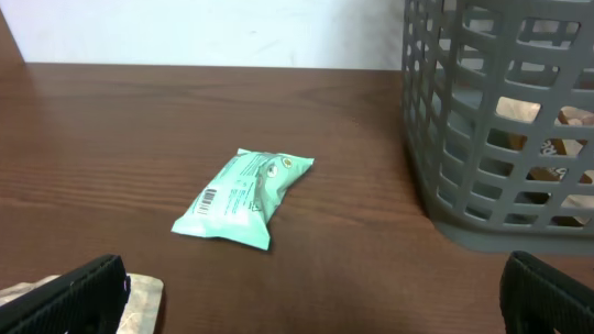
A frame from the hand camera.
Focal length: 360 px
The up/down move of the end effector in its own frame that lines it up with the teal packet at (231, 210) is 10.1 centimeters down.
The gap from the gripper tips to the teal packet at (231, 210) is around 20.5 centimeters.
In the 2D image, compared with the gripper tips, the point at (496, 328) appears lower.
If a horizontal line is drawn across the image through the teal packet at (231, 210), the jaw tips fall below it.
